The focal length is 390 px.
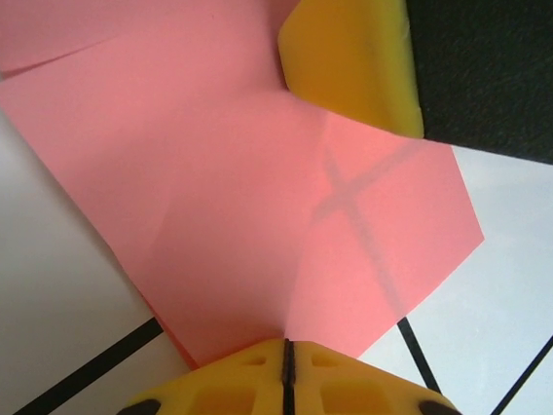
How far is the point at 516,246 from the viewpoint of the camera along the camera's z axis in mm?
136

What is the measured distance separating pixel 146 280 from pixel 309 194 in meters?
0.043

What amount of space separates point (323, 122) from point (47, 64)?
0.061 metres

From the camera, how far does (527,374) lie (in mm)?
141

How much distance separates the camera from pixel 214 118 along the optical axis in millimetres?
87

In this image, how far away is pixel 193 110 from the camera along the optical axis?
0.277ft

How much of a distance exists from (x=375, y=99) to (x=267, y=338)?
0.060 meters

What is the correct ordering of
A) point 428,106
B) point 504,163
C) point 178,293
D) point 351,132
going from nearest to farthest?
point 428,106 → point 178,293 → point 351,132 → point 504,163

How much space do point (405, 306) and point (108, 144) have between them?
90 millimetres

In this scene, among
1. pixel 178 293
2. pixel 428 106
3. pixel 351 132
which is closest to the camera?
pixel 428 106

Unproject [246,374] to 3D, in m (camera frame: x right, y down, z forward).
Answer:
(-0.006, 0.032, 0.072)

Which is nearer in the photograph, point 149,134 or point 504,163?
point 149,134

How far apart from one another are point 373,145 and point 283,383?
66 mm

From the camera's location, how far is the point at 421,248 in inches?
4.54

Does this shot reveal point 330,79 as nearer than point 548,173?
Yes

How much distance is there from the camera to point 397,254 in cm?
11.1

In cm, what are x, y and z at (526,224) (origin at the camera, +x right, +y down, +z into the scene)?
(9.2, 0.6, 13.9)

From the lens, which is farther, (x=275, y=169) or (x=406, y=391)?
(x=275, y=169)

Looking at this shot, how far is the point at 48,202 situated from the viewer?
72 mm

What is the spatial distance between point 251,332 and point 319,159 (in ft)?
0.151

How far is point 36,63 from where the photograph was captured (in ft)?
0.235

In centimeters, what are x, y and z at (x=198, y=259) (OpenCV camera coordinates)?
(-1.7, 1.1, 8.5)

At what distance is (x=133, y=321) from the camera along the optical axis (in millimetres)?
79
